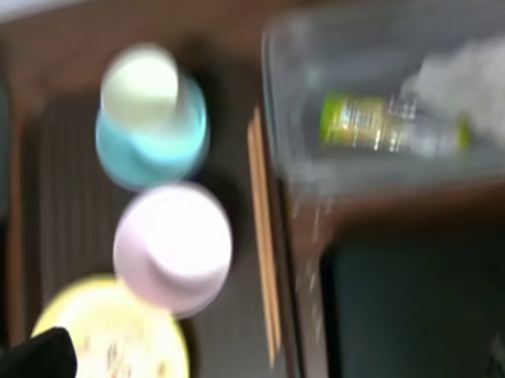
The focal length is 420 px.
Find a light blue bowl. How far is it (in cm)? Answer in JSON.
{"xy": [147, 160], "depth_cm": 44.8}
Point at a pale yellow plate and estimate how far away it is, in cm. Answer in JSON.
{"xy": [93, 305], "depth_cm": 44.5}
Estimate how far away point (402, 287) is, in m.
0.390
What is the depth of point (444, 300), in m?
0.382
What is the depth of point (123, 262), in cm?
40.9
